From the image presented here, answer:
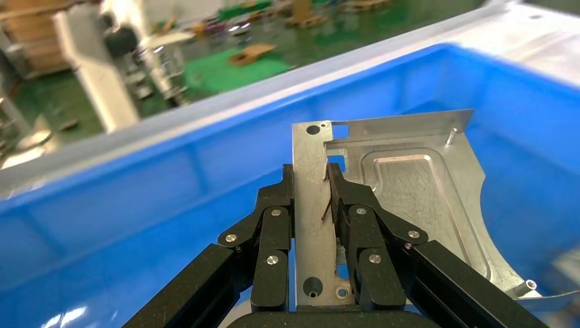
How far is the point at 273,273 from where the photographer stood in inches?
3.57
